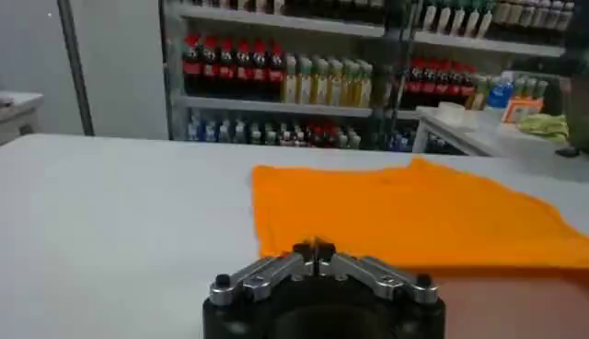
Let me know the depth of the surface at (337,220). In m, please. Leave out the unit. 0.47
From where this photo was taken, how far away is the surface at (158,213) (m)? Leave out the unit. 0.44
Is the surface at (222,97) further back in the scene than the surface at (466,70)? no
Find the real distance, not the image one, between the surface at (466,70) and the surface at (336,245). In m, please. Leave out the unit. 1.53
I'd like the distance from the camera to the surface at (394,114). In m, please. Leave out the unit. 1.40
How much distance separates the camera from the surface at (336,245) (m)? Leave out the unit. 0.41
what's the real distance the surface at (158,213) to the surface at (394,114)
In m, please. Leave out the unit. 1.21
